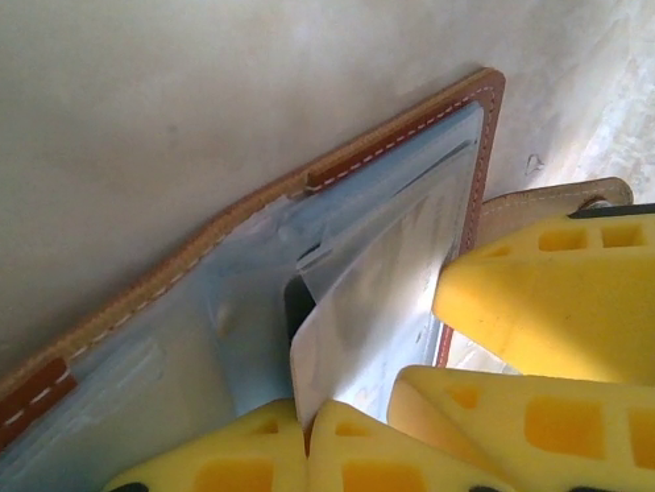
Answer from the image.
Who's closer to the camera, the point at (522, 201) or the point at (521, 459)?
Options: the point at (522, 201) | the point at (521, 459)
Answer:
the point at (521, 459)
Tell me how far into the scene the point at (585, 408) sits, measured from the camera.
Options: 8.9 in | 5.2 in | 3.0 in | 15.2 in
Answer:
3.0 in
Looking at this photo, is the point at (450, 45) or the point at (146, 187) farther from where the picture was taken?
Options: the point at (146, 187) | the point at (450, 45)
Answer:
the point at (450, 45)
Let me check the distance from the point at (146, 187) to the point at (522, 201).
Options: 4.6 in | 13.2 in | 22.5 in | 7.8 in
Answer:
4.6 in
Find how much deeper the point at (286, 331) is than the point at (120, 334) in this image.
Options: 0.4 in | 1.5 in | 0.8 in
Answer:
0.8 in
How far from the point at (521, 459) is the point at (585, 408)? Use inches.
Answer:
0.6 in.
